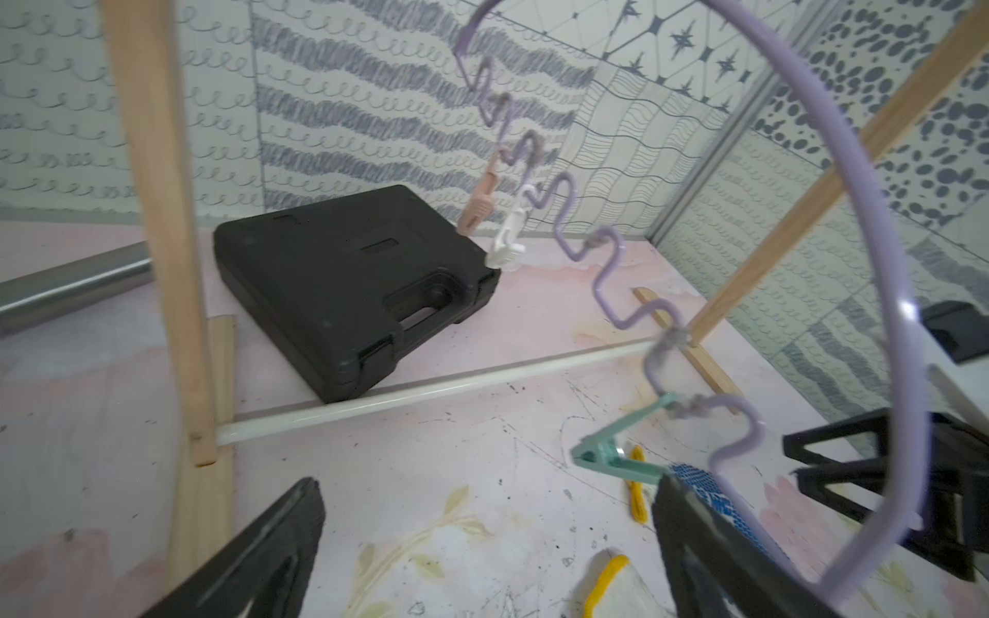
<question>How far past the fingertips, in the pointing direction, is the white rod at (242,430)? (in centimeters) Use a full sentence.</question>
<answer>Along the tool axis, the white rod at (242,430) sits beyond the tool tip by 11.6 cm.</answer>
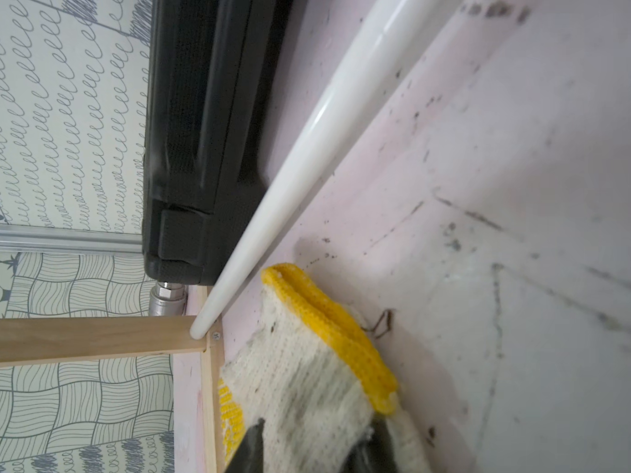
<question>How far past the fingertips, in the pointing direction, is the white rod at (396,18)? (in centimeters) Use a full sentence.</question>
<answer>Along the tool axis, the white rod at (396,18) sits beyond the tool tip by 2.1 cm.</answer>
